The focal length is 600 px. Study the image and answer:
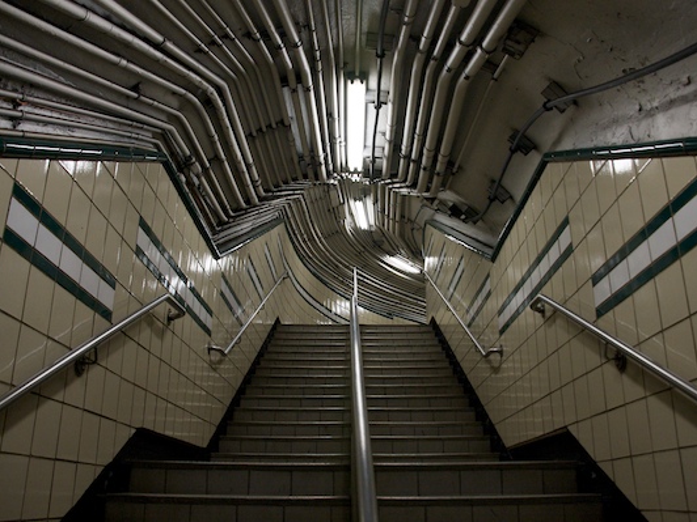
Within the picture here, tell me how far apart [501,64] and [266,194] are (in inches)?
139

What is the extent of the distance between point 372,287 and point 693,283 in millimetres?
10454

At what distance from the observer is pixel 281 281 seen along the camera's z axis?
8.86 metres

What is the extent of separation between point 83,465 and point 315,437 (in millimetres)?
1998

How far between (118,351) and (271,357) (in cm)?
411

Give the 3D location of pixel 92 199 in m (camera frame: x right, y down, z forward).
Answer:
(-1.23, -0.30, 2.90)

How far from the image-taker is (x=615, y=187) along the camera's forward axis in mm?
2917

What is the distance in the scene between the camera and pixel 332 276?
12370mm

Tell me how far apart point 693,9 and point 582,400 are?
198 cm

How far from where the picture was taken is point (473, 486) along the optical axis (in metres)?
3.47

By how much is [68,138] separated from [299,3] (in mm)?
2490

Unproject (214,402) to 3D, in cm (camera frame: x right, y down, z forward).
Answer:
(-111, 117, 496)

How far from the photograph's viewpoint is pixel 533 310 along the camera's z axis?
4.06 meters

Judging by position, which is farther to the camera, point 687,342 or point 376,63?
point 376,63

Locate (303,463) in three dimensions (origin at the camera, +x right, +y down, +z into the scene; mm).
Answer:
(-263, 1184, 3489)

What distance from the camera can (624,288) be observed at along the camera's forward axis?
2.78m

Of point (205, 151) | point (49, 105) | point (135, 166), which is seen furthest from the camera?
point (205, 151)

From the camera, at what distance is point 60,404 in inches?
101

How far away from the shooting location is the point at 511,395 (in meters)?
4.55

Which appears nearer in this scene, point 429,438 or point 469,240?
point 429,438

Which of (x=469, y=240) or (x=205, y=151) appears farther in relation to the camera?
(x=469, y=240)

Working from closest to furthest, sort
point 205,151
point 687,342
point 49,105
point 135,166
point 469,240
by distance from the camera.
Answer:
point 687,342, point 49,105, point 135,166, point 205,151, point 469,240

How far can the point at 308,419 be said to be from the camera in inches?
204
